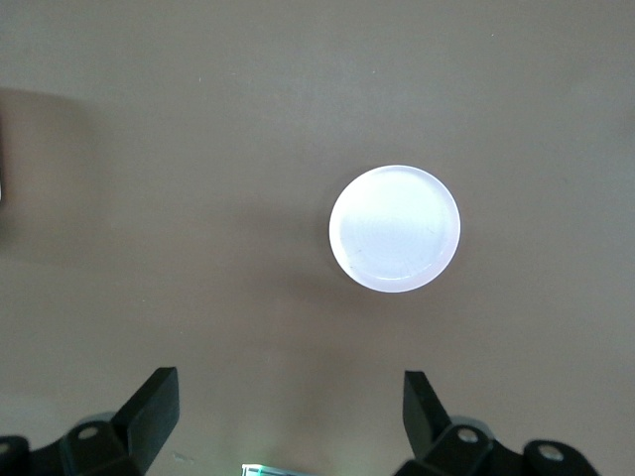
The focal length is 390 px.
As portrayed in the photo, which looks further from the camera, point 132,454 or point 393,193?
point 393,193

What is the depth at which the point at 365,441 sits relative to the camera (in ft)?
2.109

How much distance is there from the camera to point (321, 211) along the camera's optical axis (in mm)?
564

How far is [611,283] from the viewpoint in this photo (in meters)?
0.561

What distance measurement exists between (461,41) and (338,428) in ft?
2.024

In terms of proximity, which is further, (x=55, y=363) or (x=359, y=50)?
(x=55, y=363)

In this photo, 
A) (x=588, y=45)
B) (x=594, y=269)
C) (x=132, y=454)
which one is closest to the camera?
(x=132, y=454)

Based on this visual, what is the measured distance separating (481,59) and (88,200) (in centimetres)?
60.2

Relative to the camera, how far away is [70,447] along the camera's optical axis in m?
0.101

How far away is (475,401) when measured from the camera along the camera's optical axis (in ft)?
2.015

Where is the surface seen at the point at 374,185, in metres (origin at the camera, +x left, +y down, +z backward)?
(-0.077, -0.076, -0.545)

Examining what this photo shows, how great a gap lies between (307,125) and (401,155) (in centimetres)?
13.9

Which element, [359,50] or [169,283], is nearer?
[359,50]

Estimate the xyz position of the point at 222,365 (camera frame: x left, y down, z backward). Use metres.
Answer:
(0.160, 0.207, -0.629)

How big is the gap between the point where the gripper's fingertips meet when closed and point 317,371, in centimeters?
48.2

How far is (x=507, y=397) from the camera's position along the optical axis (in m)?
0.610

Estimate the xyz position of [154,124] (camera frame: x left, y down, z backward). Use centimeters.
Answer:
(24.0, -16.7, -55.3)

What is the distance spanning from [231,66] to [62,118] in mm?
266

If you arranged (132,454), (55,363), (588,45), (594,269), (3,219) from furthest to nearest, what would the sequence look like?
1. (55,363)
2. (3,219)
3. (594,269)
4. (588,45)
5. (132,454)

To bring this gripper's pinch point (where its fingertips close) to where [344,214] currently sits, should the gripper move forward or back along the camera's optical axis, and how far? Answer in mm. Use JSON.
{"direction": "forward", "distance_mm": 393}

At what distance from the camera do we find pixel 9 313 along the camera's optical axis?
63.4 centimetres

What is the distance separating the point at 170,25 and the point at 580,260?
2.205ft

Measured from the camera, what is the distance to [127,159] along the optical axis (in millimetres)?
566

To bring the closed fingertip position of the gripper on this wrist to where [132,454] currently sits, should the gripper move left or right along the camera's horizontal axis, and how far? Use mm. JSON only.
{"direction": "left", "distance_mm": 46}

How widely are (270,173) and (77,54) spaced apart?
1.045 ft

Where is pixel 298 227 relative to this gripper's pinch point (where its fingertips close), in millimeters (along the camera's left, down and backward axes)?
(22, -78, -408)

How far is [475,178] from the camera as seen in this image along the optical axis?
0.541 metres
